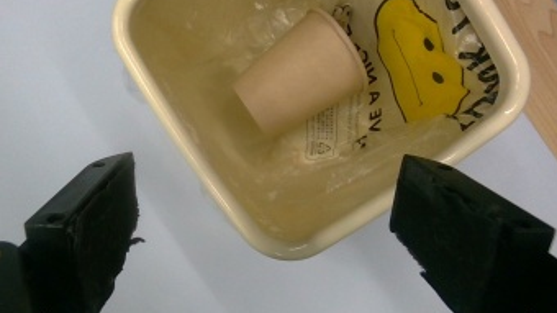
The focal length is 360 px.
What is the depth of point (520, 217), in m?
0.07
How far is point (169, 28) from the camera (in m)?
0.22
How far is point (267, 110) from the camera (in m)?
0.25
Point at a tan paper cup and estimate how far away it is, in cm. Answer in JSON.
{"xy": [307, 72], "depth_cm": 24.0}
